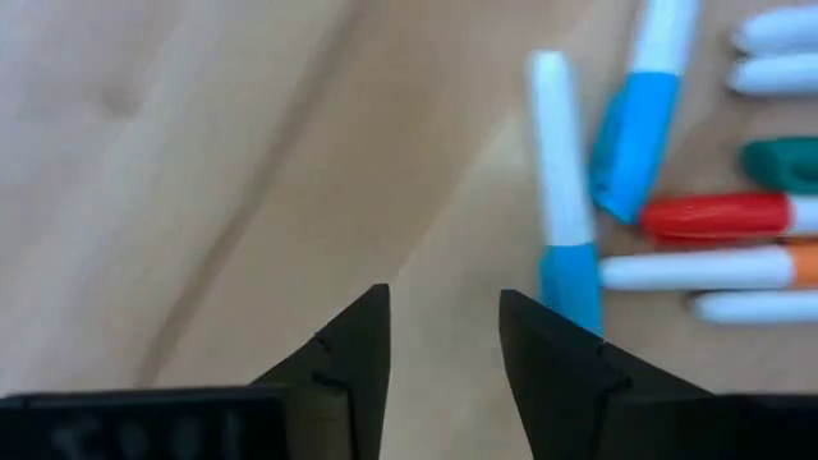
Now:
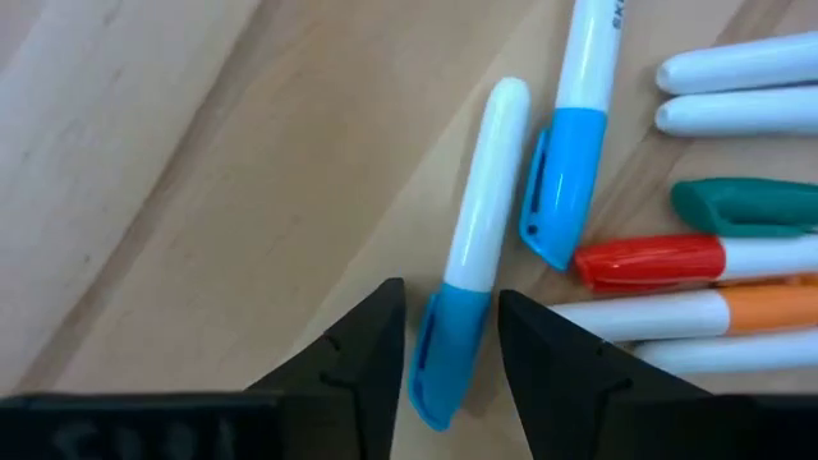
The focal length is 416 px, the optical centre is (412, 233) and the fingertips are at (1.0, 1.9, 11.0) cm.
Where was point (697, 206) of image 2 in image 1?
[767, 165]
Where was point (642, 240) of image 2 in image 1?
[708, 198]
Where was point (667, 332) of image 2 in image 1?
[730, 284]
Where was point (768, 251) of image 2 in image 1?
out of view
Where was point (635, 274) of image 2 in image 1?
[700, 228]
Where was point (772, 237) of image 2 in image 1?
out of view
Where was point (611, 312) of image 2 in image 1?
[675, 264]
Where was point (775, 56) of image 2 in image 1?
out of view
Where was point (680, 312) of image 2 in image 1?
[742, 265]
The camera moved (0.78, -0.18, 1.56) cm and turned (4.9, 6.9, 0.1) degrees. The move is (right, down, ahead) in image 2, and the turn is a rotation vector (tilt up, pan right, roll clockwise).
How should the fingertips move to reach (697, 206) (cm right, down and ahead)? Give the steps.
Same point in image 1: (767, 165)
Lens distortion: small, but the parallax is too slight for a reliable depth
Depth by eye ≈ 10.0 cm
Right of the camera = (x - centre x) * depth / focal length = (697 - 412) * 10.0 / 416 = 6.9 cm
Down from the camera = (y - centre y) * depth / focal length = (206 - 233) * 10.0 / 416 = -0.6 cm
Offset = (right, down, depth) - fingertips = (6.9, -0.6, 10.0) - (1.0, 1.9, 11.0) = (5.9, -2.5, -1.0) cm
Is that point where the fingertips would close? no
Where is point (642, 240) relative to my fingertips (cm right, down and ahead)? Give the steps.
Same point in image 1: (708, 198)
Lens distortion: small
Corrected for the turn = (708, 198) rotated by (-4.9, -6.9, -0.1) degrees = (637, 235)
Shift in x = 637 - 642 = -5 px, too small to triangulate
Depth by eye ≈ 10.2 cm
Right of the camera = (x - centre x) * depth / focal length = (642 - 412) * 10.2 / 416 = 5.6 cm
Down from the camera = (y - centre y) * depth / focal length = (240 - 233) * 10.2 / 416 = 0.2 cm
Offset = (right, down, depth) - fingertips = (5.6, 0.2, 10.2) - (1.0, 1.9, 11.0) = (4.6, -1.7, -0.8) cm
Is that point where the fingertips would close? no
